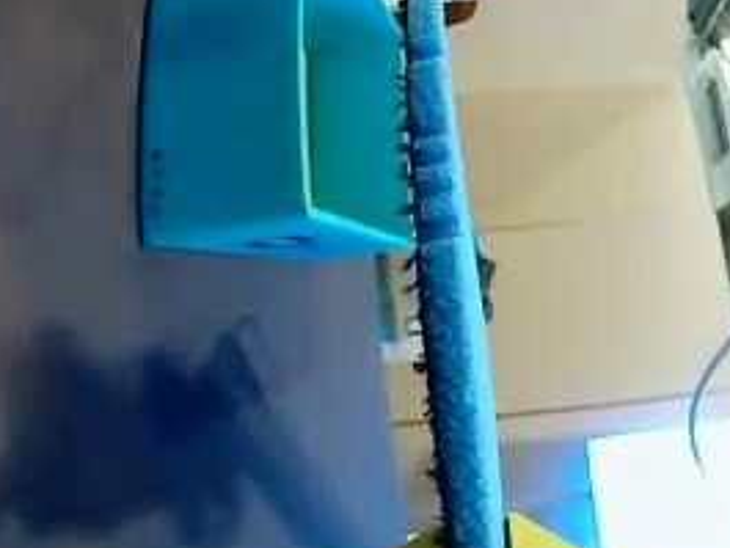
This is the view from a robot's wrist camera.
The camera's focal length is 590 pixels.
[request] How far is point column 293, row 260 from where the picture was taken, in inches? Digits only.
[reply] 27.5
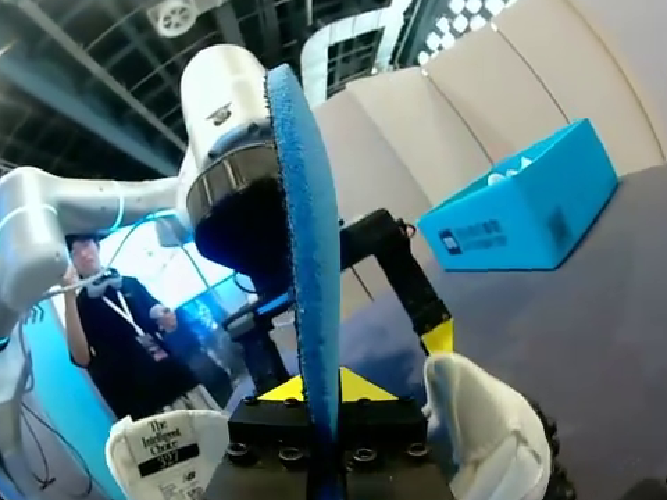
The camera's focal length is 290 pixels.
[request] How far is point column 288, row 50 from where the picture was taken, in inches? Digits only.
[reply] 181.7
